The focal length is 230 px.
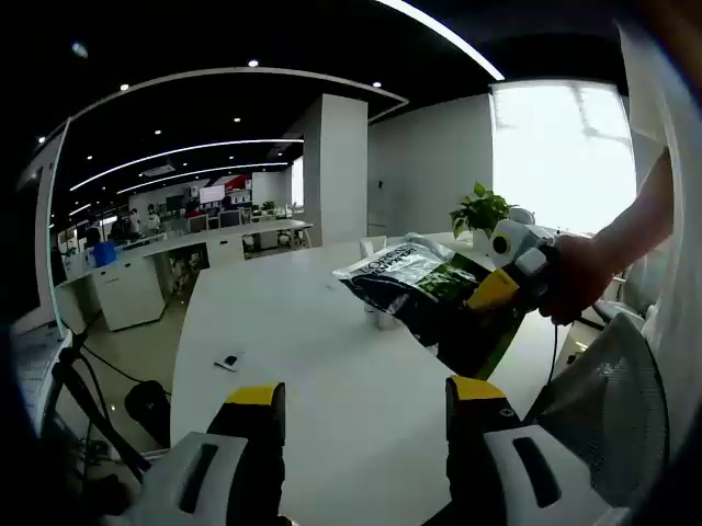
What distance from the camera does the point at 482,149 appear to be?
2208 millimetres

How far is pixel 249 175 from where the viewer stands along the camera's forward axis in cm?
514.7

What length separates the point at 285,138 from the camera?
13.546 ft

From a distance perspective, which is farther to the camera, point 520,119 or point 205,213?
point 205,213

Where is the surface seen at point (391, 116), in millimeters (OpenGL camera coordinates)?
(484, 2696, -3197)

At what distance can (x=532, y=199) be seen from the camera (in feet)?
6.181

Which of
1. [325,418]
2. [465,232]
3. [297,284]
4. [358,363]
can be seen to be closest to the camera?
[325,418]

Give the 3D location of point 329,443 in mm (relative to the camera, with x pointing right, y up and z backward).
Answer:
(-38, -195, -220)

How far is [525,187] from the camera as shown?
1.914m

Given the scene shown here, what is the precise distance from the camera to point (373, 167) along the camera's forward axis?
373.6 cm

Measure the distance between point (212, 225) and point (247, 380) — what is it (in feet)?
14.607

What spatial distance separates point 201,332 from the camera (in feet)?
1.415

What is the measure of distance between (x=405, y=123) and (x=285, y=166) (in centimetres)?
353.9

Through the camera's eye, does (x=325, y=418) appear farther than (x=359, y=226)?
No

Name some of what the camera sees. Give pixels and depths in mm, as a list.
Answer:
- white table (319, 361): 369 mm
- dark green bag (421, 288): 186 mm
- potted plant (478, 212): 1063 mm

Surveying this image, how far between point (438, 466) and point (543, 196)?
2.626 meters

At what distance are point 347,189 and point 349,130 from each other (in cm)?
82.0

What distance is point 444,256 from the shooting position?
0.717 ft
